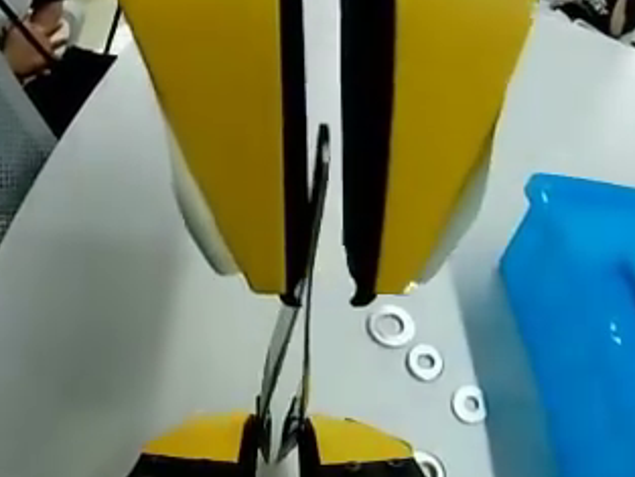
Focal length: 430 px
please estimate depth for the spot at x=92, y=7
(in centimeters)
Approx. 246.7cm.
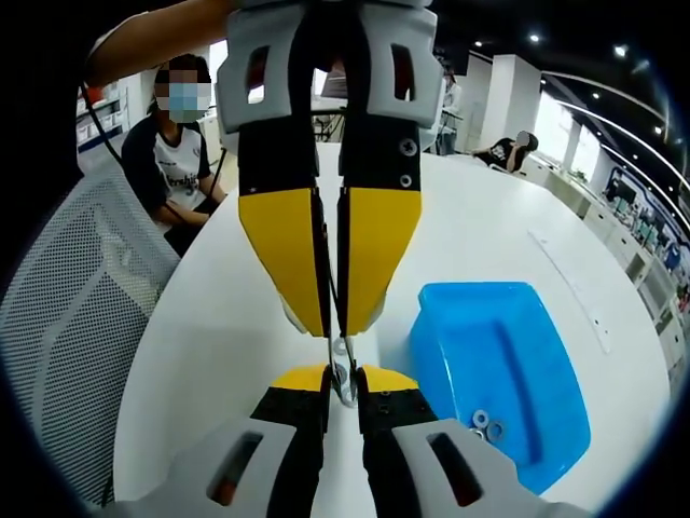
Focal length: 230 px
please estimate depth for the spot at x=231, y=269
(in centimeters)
Approx. 22.2cm.
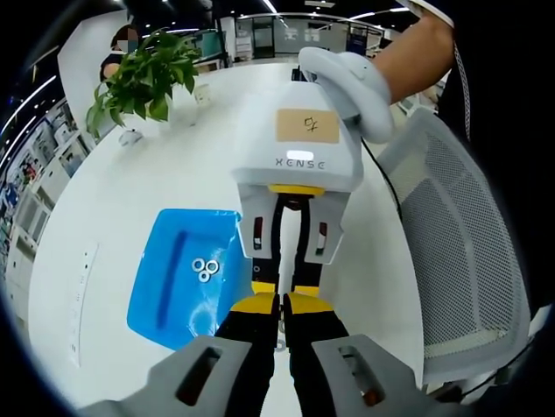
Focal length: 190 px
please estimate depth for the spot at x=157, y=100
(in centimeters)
Approx. 35.0cm.
